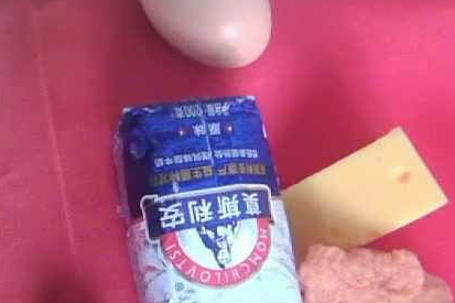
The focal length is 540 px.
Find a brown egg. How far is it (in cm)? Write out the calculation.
Pixel: (205, 1)
Endpoints: (145, 11), (270, 11)
Apparent span = 270 − 145 = 125 px
Real span ≈ 4.6 cm
Depth = focal length × real span ÷ apparent span = 540 × 4.6 ÷ 125 = 19.9 cm
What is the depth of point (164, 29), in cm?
18.7
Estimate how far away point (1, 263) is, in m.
0.184
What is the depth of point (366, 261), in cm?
18.8
